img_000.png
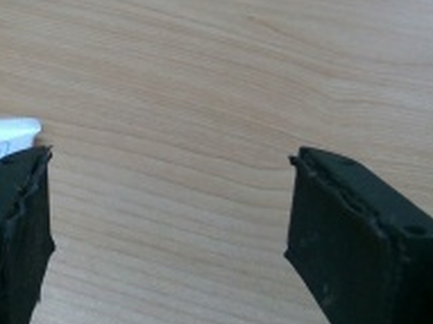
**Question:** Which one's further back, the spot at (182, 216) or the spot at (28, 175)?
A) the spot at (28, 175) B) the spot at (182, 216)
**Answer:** B

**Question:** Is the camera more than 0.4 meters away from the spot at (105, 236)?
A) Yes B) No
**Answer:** B

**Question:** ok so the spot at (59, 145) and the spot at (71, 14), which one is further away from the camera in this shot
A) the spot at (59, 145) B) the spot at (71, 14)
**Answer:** B

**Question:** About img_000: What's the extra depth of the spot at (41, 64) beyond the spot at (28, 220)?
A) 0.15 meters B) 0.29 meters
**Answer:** A

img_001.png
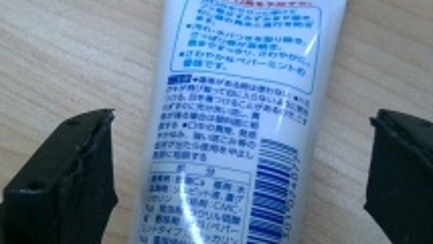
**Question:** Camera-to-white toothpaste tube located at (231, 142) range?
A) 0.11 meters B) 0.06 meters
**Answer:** A

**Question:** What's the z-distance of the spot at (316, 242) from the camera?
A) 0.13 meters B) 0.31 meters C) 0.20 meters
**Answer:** A

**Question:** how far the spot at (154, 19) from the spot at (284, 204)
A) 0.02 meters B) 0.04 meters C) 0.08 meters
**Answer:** C

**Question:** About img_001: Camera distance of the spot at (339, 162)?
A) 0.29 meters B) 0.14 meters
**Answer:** B

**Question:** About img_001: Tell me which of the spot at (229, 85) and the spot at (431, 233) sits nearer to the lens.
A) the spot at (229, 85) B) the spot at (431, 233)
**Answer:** B

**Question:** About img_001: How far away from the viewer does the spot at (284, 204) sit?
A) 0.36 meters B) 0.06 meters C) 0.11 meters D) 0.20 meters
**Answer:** C

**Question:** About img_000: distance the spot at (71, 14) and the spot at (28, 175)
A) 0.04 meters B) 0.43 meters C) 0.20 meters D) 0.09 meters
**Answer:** C

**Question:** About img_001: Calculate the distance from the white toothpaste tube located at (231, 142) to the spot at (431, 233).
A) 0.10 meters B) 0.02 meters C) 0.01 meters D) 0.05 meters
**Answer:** D

